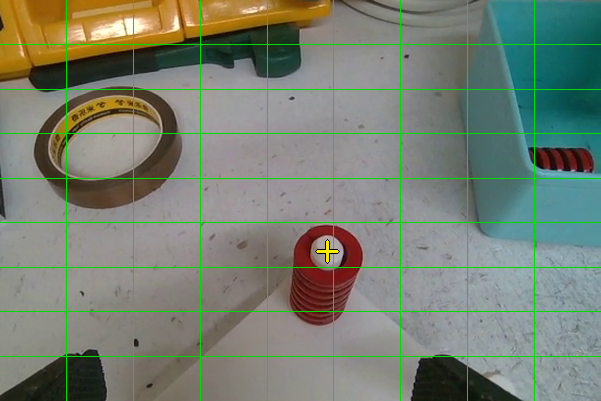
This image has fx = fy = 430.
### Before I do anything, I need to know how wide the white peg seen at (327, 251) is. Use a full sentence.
The breadth of the white peg seen at (327, 251) is about 1.4 cm.

